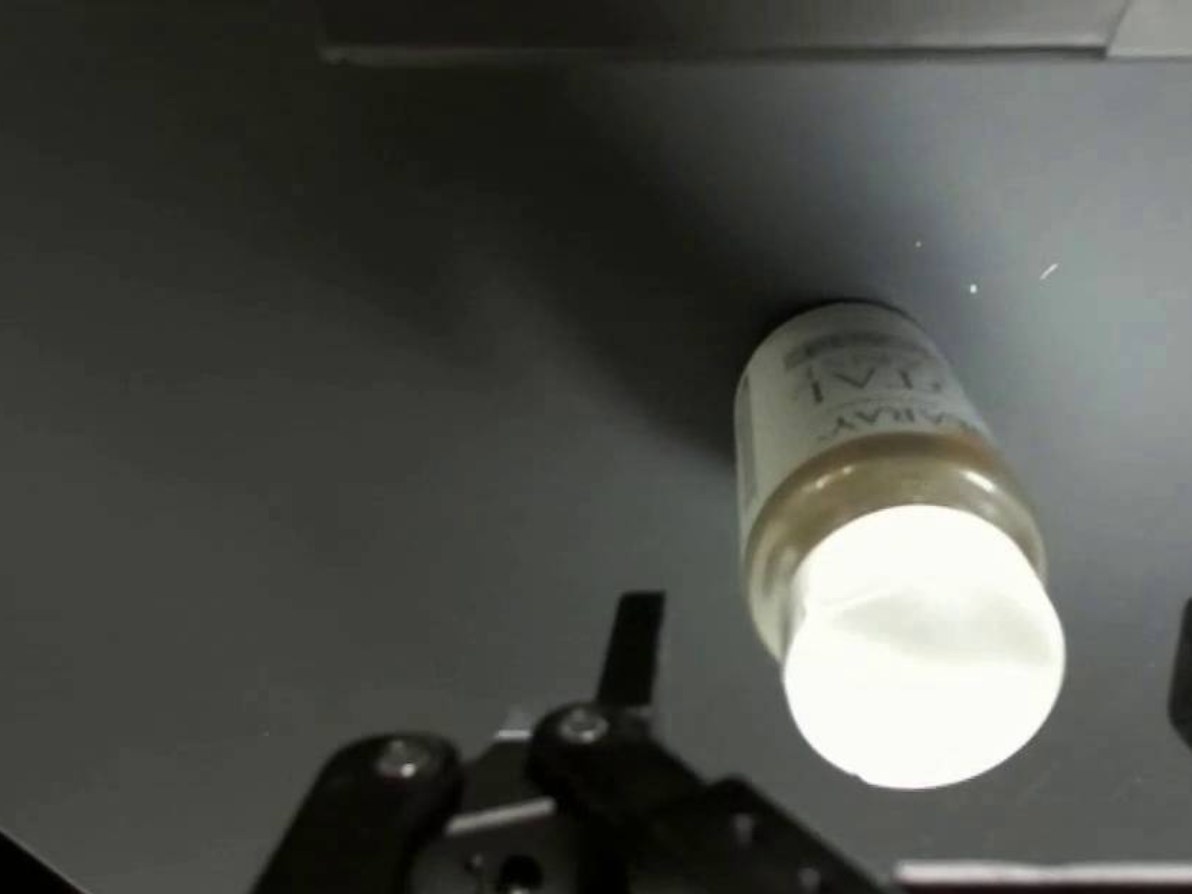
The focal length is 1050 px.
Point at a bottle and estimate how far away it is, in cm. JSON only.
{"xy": [892, 541], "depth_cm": 15.3}
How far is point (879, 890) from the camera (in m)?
0.086
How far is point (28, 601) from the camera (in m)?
0.269
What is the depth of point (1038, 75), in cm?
21.7
